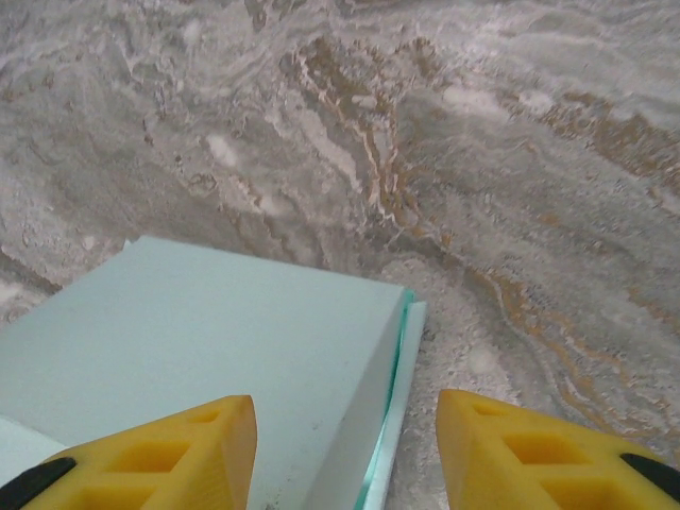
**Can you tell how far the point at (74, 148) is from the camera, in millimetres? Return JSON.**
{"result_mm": 314}

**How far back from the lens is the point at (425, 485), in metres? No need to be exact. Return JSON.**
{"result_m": 0.18}

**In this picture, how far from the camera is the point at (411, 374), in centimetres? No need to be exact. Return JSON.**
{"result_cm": 18}

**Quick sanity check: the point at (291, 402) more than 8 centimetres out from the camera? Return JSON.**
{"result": true}

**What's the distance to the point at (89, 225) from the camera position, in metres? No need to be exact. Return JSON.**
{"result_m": 0.29}

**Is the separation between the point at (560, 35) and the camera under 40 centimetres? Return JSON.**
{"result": true}

